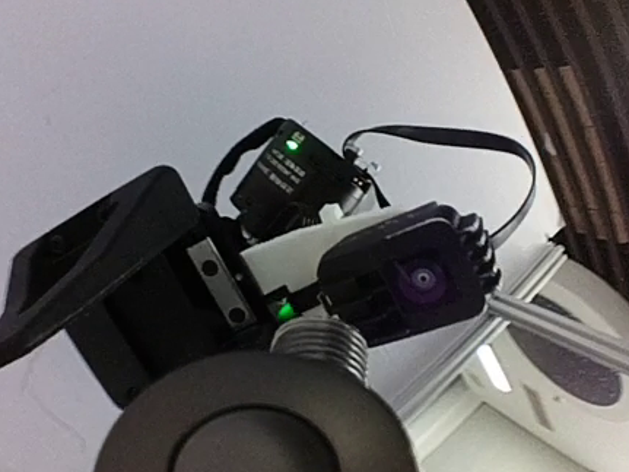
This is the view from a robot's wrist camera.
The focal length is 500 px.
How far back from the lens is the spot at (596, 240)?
Roughly 239.6 centimeters.

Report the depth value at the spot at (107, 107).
Roughly 51.9 centimeters.

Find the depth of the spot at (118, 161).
Roughly 53.6 centimeters.

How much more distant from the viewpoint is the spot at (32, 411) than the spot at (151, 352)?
Roughly 36.1 centimeters.

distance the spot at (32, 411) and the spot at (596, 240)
Roughly 265.0 centimeters.

